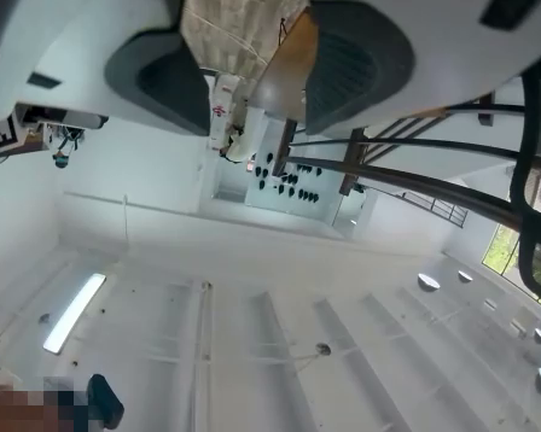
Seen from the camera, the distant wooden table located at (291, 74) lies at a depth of 0.63 meters.
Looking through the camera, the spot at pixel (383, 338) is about 3.16 meters away.
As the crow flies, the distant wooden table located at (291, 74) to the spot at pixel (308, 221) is 4.88 meters.
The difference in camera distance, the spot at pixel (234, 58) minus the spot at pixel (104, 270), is -0.70 meters.
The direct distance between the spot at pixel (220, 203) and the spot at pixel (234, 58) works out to 3.39 meters.
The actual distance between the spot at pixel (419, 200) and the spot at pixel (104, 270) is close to 7.16 meters.
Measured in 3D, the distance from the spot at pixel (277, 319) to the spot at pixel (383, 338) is 2.51 meters.
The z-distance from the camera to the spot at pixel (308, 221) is 5.35 meters.
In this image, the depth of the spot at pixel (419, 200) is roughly 4.06 meters.
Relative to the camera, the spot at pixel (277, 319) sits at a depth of 2.92 meters.
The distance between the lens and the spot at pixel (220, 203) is 4.60 meters.
